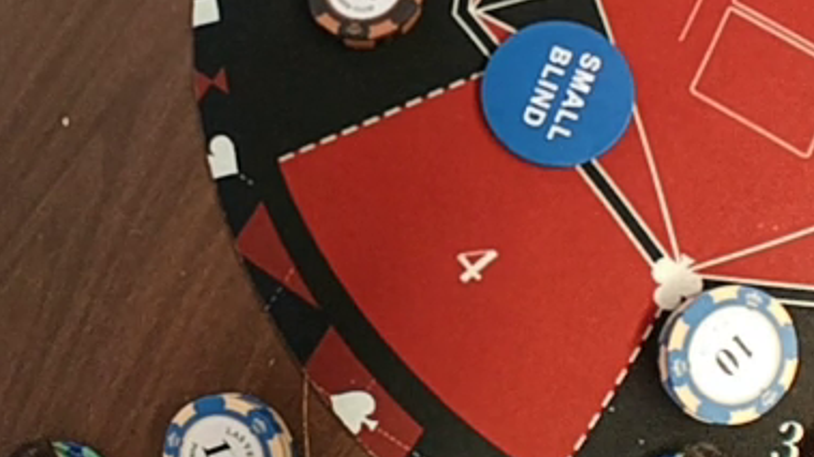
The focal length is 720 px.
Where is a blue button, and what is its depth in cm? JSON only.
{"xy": [559, 82], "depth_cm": 22.3}
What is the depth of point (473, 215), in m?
0.221
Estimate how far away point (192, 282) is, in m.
0.237
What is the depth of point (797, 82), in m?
0.208
